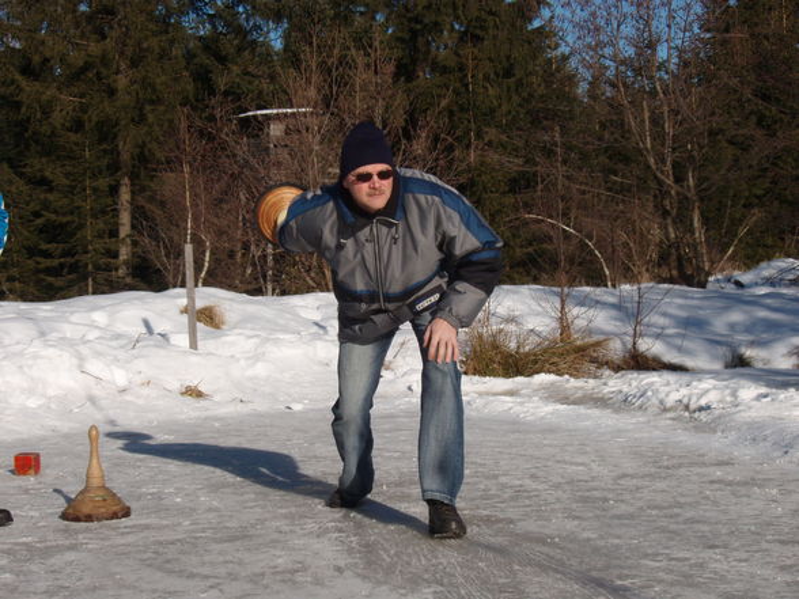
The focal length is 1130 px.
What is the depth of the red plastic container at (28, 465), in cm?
635.2
